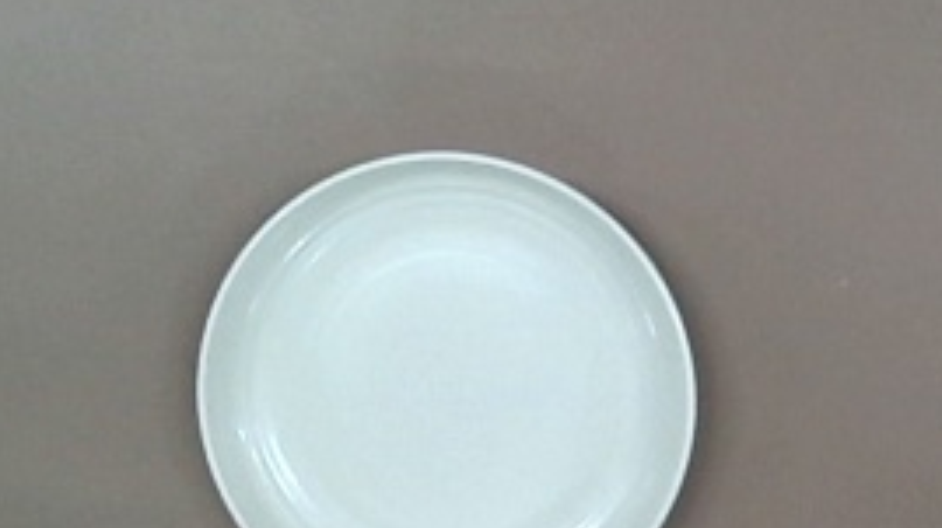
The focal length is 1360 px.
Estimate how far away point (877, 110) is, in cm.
54.1
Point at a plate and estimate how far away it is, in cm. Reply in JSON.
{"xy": [449, 358], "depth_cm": 55.4}
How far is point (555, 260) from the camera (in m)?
0.543
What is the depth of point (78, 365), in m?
0.564
